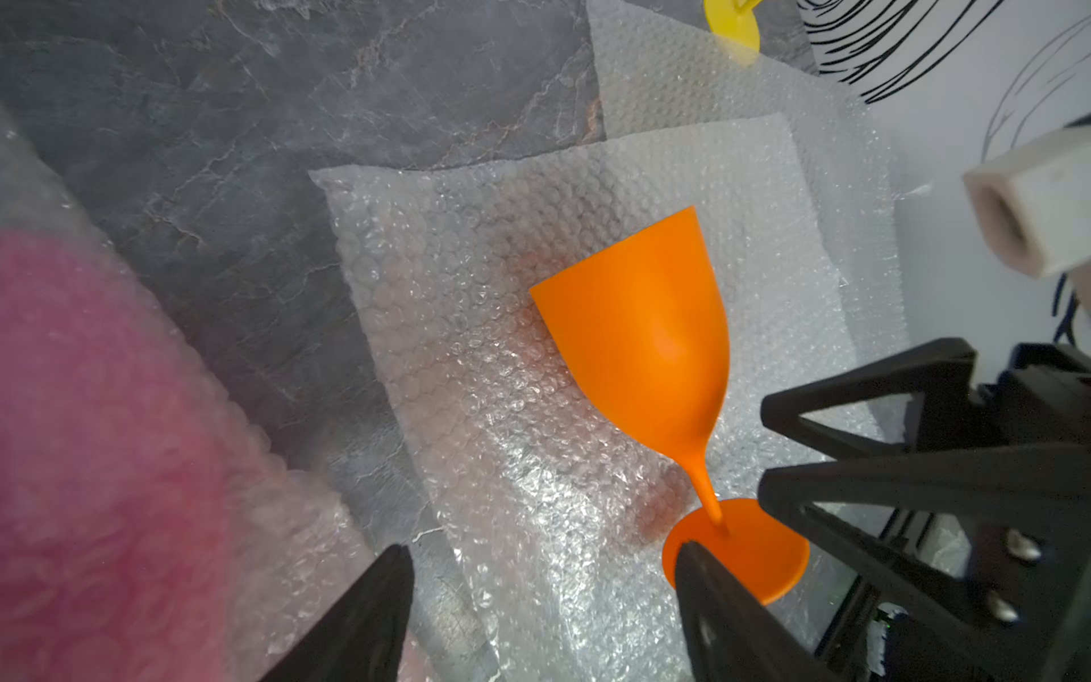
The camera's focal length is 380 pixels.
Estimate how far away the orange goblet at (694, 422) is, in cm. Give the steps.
Actual size: about 16.5 cm
Endpoints: (610, 246), (778, 599)
Size in pixels = sqrt((778 - 610)^2 + (599 - 246)^2) = 391 px
Distance from the camera = focal length * actual size / size in pixels = 380 * 16.5 / 391 = 16.0 cm
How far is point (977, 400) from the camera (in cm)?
15.8
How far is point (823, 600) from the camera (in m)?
0.307
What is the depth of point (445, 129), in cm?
19.1
